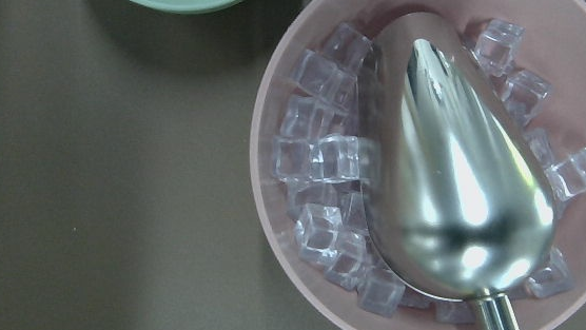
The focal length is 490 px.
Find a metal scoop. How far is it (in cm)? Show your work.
Position in the image: (457, 196)
Opposite edges: (387, 263), (539, 166)
Apparent size = √((539 - 387)² + (263 - 166)²) = 180 px
Physical size ≈ 8.9 cm
Depth = focal length × physical size / apparent size = 490 × 8.9 / 180 = 24.2 cm
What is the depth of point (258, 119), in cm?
22.3
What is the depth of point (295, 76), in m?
0.260
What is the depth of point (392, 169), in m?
0.246
